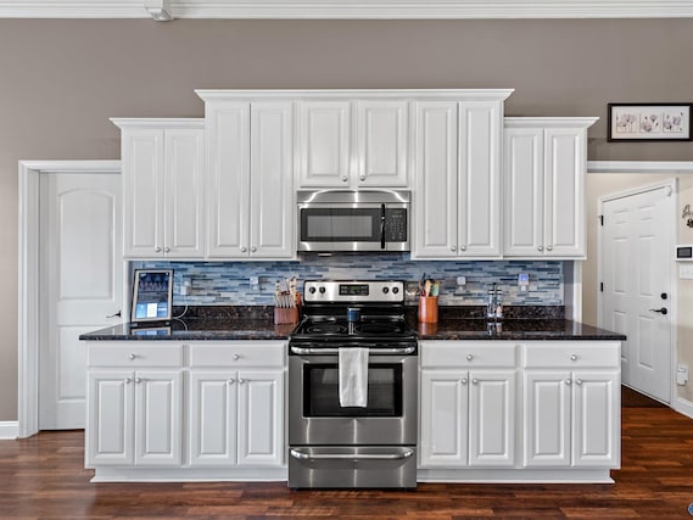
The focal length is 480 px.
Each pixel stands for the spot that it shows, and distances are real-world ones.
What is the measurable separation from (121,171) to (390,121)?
78.4 inches

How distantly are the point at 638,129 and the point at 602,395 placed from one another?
2.08 metres

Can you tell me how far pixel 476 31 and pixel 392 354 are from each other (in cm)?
256

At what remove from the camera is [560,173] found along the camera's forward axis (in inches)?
130

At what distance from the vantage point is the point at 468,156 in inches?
129

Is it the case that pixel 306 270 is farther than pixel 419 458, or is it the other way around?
pixel 306 270

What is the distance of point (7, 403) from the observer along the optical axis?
375cm

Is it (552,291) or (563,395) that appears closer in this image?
(563,395)

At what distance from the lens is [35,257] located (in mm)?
3806

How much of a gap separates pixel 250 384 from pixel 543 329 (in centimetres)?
191

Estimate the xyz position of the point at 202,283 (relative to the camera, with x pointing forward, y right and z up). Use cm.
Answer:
(372, -110, -18)

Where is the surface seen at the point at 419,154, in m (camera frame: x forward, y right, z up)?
(3.28, 0.49, 0.72)

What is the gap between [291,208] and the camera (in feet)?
10.9

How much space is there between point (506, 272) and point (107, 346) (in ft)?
9.22

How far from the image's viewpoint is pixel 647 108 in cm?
370

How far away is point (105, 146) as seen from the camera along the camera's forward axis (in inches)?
147

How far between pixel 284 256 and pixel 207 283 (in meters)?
0.77

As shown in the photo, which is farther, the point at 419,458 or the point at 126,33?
the point at 126,33

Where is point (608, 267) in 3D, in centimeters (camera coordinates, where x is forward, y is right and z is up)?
(550, 297, -8)

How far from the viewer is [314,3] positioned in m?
3.67

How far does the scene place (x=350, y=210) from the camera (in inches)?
130
